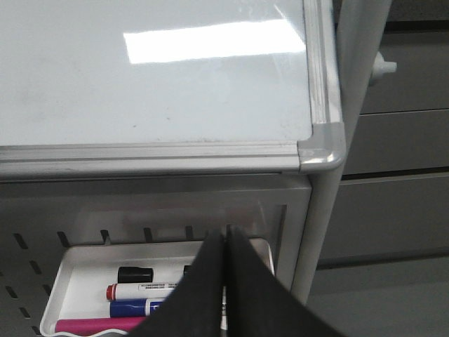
**how should u move the fingers to reach the black cap (side, height, depth)**
8.5cm left, 14.5cm down, 17.2cm forward.

**How much should the hand move in the plane perpendicular to the gripper's axis to point right at the red-capped marker at pixel (139,291)?**
7.7cm left, 14.9cm down.

**Along the approach axis only, how far from the fingertips to the blue marker at pixel (137,307)?**
About 14.1cm.

**The blue marker at pixel (137,307) relative to the end effector axis, up/down, as seen from the wrist camera?**
15.5cm down.

**how far in front of the tool tip is the grey post, along the approach**
About 16.4cm.

**Check: the blue marker at pixel (137,307) lies to the left of the end effector? (Y/N)**
Y.

